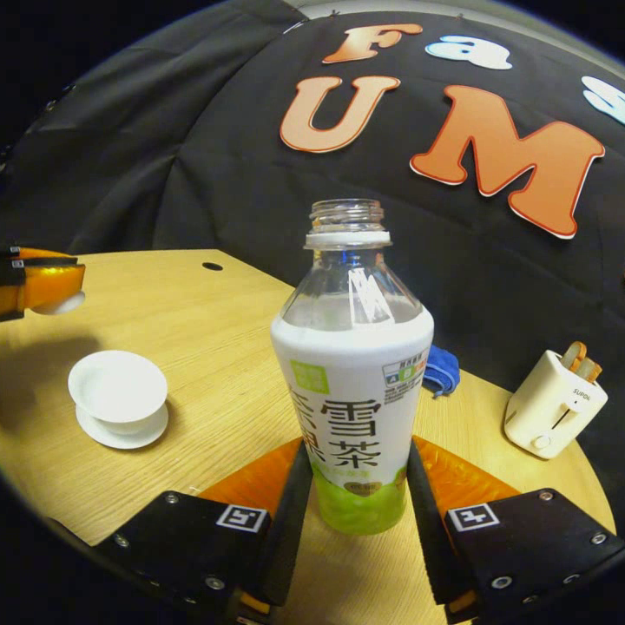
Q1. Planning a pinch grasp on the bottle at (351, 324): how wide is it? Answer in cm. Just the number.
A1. 4.7

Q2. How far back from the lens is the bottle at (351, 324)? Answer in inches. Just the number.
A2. 3.1

